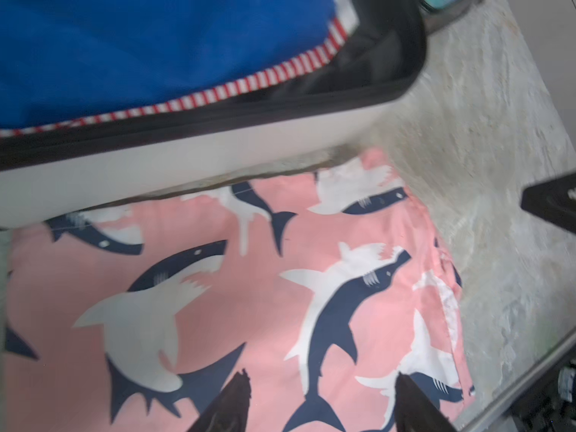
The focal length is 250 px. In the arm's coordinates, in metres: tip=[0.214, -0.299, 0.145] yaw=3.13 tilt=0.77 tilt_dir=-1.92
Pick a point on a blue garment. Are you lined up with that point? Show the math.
Blue garment: pixel (67, 59)
Going straight down, the gripper lands at: (274, 347)
Gap right in the image ≈ -0.126 m
Gap up in the image ≈ 0.148 m
Image right, in the arm's axes = (cos(yaw), sin(yaw)) = (cos(3.13), sin(3.13)) = (-1.000, 0.012)
Image up, in the arm's axes = (-sin(yaw), cos(yaw)) = (-0.012, -1.000)
Move = gap right * image right + gap up * image up = -0.126 * (-1.000, 0.012) + 0.148 * (-0.012, -1.000) = (0.124, -0.150) m
Goal = tip + move = (0.214, -0.299) + (0.124, -0.150) = (0.338, -0.449) m
Length of the move = sqrt(0.124^2 + (-0.150)^2) = 0.195 m
Lined up (within 0.02 m)? 0.195 >= 0.02, so no
